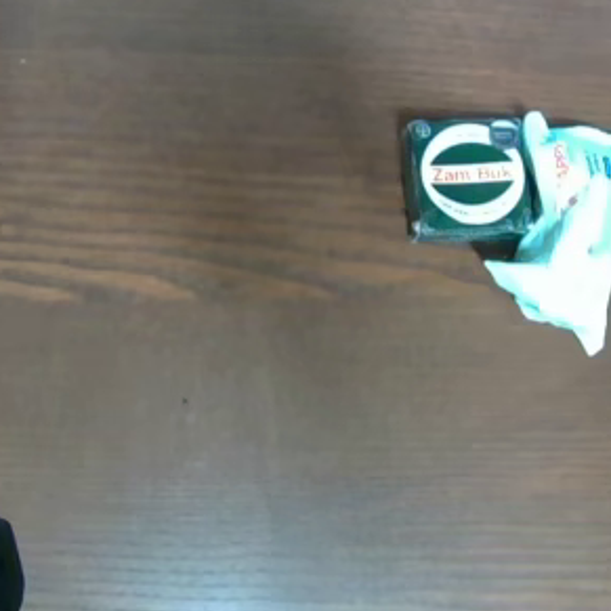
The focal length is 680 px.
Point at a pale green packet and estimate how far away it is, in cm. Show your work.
Position in the image: (559, 276)
Opposite edges: (540, 321), (591, 128)
Apparent size = √((591 − 540)² + (321 − 128)²) = 200 px
Real size ≈ 10.9 cm
Depth = focal length × real size / apparent size = 680 × 10.9 / 200 = 37.1 cm
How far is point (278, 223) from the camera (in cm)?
37.4
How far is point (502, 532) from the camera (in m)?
0.359
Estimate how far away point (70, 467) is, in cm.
34.4
